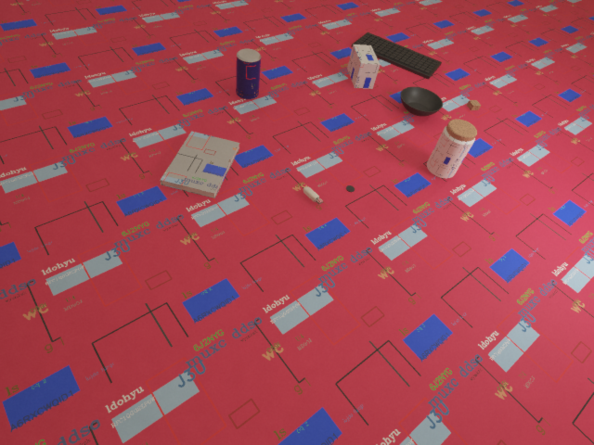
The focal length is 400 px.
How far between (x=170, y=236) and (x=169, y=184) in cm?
14.3

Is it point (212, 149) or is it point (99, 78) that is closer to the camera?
point (212, 149)

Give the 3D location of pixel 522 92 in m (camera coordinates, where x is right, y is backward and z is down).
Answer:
(0.785, -1.390, -0.453)

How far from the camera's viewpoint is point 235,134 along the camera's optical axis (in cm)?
104.4

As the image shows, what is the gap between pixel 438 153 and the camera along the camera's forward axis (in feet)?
3.28

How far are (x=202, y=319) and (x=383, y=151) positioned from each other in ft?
2.15

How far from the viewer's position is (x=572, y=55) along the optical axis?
1.64 m

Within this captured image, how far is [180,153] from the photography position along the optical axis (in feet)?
3.12

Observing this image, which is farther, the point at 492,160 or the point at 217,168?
the point at 492,160

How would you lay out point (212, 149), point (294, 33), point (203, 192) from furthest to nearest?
point (294, 33) → point (212, 149) → point (203, 192)

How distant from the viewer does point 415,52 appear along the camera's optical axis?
1.44 meters

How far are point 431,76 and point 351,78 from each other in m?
0.29

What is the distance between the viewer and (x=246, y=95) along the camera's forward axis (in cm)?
113.6

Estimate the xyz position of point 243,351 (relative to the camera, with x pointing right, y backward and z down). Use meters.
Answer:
(-0.091, -0.683, 0.221)

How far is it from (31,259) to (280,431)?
0.55 meters

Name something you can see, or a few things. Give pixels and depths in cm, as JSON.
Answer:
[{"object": "can", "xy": [248, 73], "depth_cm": 108.4}, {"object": "box", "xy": [363, 66], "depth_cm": 121.0}, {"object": "jar", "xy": [451, 148], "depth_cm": 96.5}, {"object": "bowl", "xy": [420, 101], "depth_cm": 125.0}]

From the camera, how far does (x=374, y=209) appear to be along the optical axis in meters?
0.94

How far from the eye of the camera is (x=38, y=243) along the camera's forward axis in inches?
30.13
